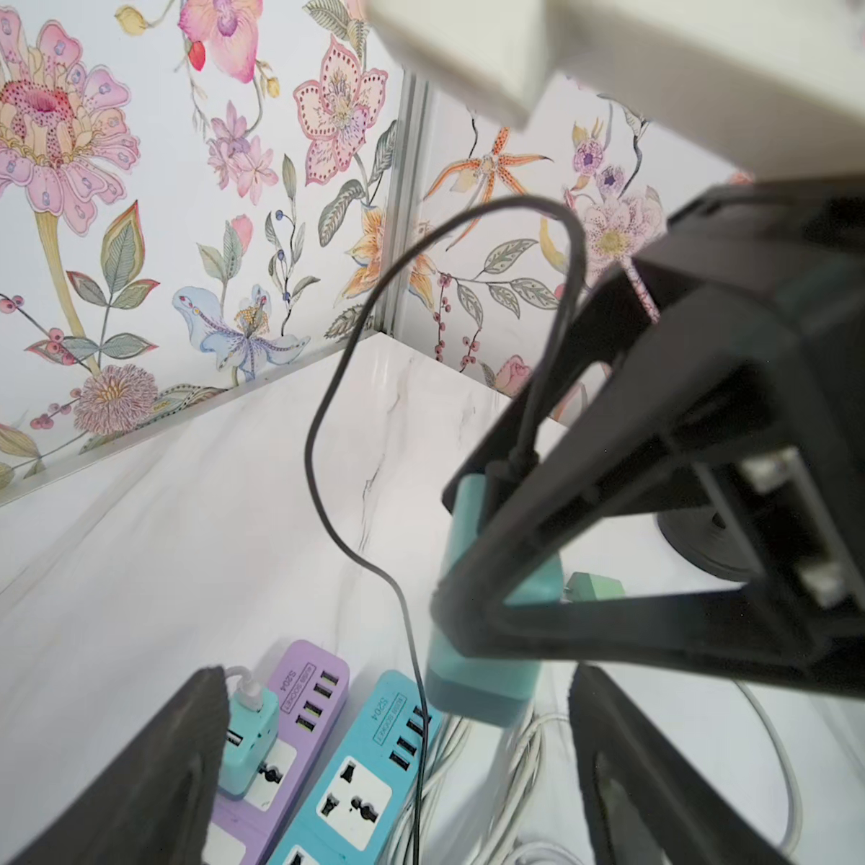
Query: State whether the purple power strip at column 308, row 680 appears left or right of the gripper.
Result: left
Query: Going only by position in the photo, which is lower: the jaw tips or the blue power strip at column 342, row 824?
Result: the blue power strip at column 342, row 824
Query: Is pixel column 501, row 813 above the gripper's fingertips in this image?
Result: no
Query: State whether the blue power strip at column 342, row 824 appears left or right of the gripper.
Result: left
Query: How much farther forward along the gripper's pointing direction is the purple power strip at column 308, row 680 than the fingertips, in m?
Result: 0.158
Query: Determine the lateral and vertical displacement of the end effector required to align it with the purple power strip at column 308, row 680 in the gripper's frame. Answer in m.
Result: left: 0.063, then down: 0.208
